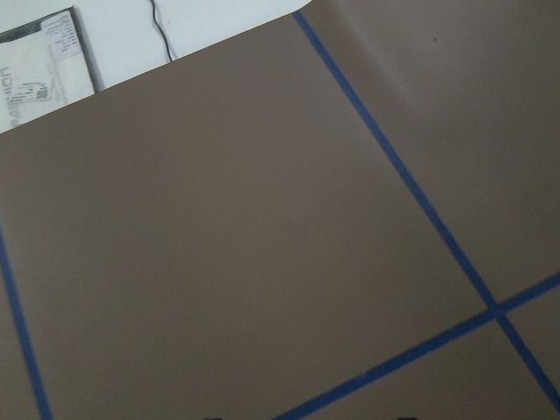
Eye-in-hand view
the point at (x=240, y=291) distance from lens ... 38.0 centimetres
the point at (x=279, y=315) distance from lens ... 37.0 centimetres
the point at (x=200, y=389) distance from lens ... 35.4 centimetres
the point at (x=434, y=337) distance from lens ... 35.4 centimetres
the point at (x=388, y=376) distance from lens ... 34.6 centimetres
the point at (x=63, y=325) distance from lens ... 38.0 centimetres
